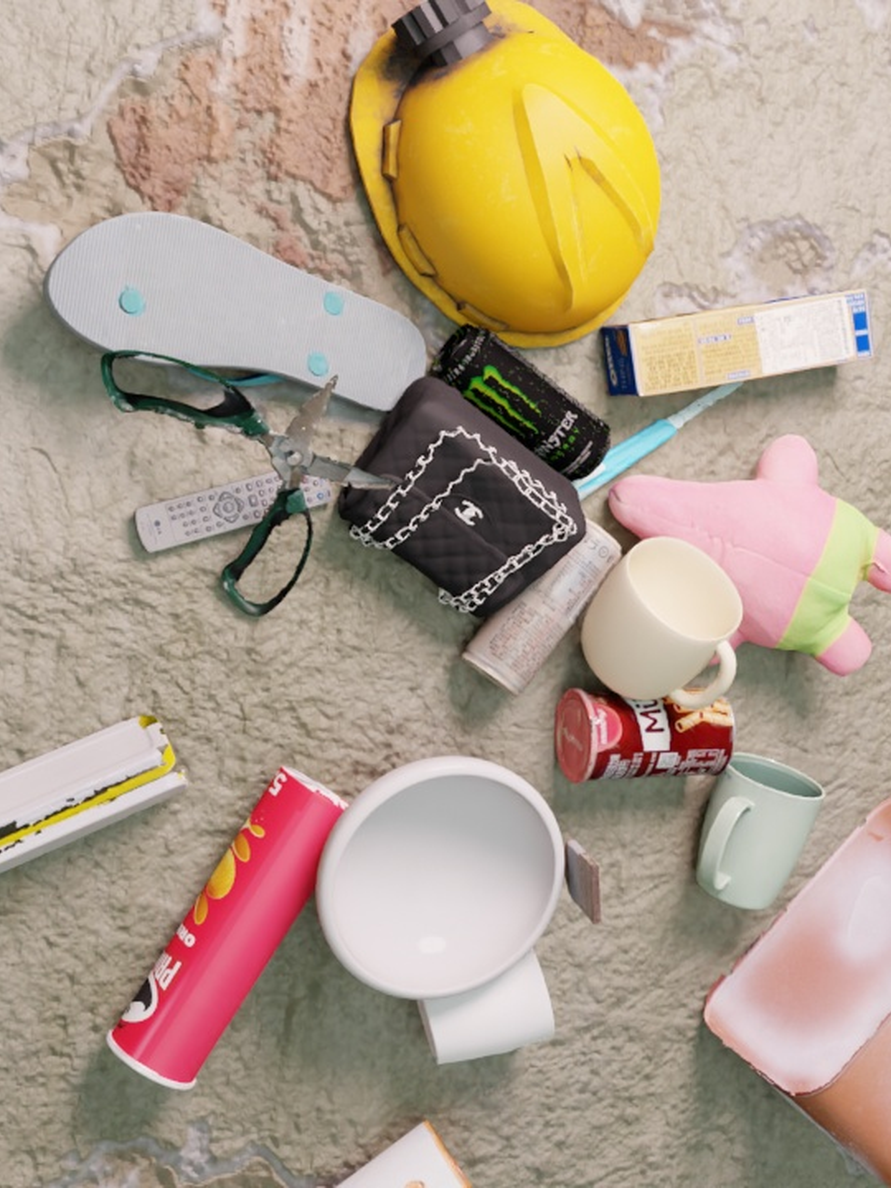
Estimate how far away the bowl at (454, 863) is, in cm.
106.4
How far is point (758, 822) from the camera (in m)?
1.137
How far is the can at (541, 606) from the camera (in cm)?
111.8
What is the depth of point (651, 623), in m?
1.059
